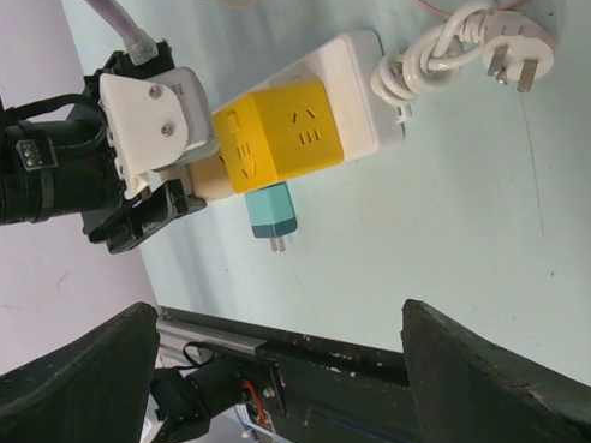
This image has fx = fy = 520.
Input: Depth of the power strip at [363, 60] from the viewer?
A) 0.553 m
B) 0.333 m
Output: B)
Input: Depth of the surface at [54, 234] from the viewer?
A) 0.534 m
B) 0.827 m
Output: B)
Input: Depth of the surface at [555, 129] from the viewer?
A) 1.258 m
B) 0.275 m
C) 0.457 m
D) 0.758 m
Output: B)
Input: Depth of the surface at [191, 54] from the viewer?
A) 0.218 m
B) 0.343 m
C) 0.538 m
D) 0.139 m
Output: C)
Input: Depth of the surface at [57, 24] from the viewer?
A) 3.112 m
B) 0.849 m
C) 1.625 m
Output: B)
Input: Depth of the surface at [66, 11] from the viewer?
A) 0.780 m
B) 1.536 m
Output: A)
